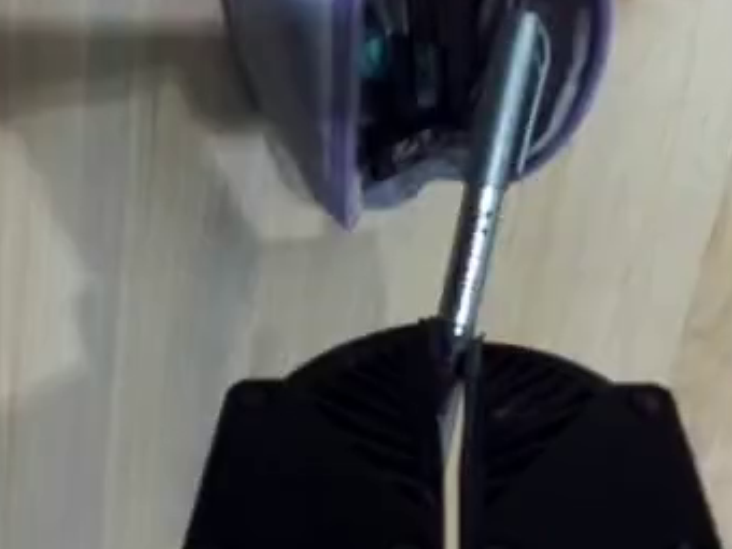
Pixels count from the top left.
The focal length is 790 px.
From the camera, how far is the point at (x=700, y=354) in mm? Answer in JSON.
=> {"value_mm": 422}
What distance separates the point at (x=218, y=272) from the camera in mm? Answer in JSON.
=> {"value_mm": 334}
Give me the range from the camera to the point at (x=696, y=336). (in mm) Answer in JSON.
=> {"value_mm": 417}
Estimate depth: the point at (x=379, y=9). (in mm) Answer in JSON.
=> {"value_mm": 290}
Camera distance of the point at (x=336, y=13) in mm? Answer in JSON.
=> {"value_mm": 222}
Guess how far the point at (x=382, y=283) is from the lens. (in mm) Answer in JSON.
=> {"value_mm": 355}
